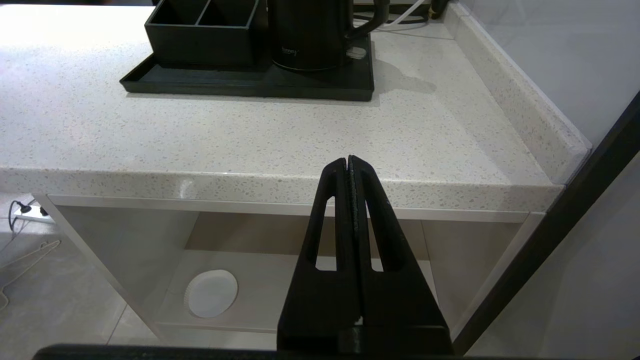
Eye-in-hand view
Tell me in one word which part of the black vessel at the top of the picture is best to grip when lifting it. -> Handle
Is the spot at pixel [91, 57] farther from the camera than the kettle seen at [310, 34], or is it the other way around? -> spot at pixel [91, 57]
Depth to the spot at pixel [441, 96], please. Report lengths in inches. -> 17.4
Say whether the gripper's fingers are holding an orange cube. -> No, they're empty.
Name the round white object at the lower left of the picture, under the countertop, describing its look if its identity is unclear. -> A flat, round white disc
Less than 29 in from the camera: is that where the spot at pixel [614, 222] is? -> Yes.
